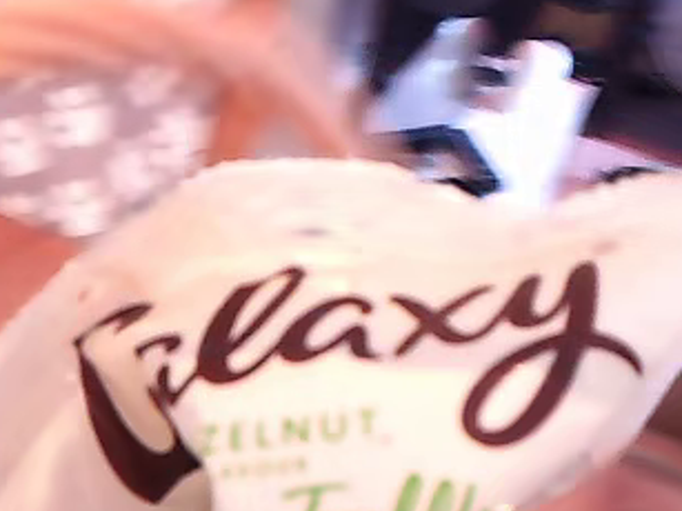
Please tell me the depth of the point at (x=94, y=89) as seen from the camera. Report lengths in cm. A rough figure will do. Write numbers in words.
Fifty-three centimetres.

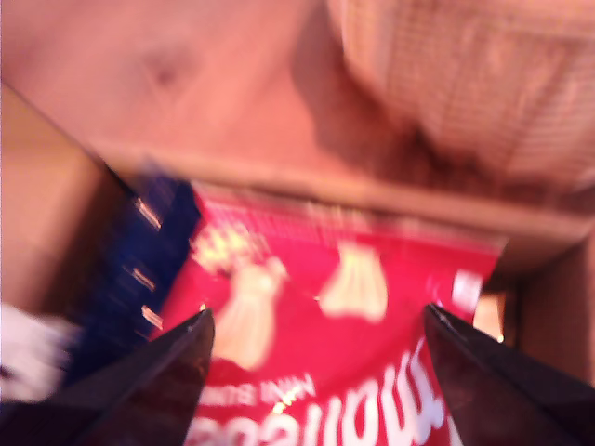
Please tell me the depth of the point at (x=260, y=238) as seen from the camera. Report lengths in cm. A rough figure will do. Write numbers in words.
Seventeen centimetres.

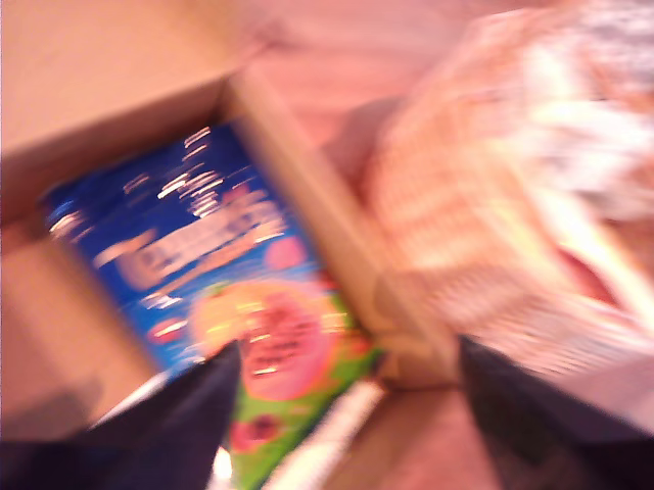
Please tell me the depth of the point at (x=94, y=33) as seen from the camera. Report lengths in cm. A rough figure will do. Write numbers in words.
Twenty-two centimetres.

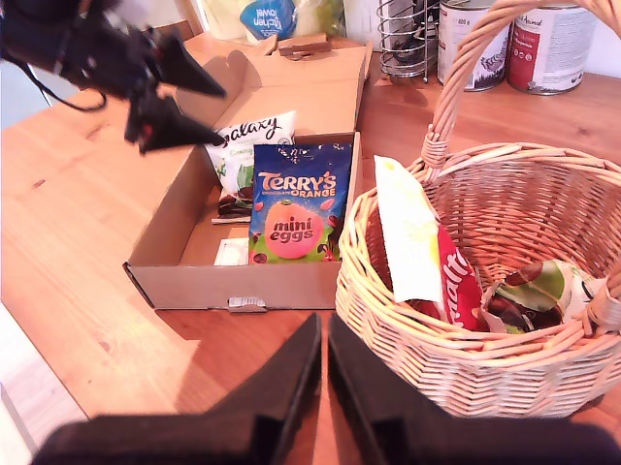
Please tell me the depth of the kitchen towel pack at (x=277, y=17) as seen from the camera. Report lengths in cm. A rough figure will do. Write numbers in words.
Eighty centimetres.

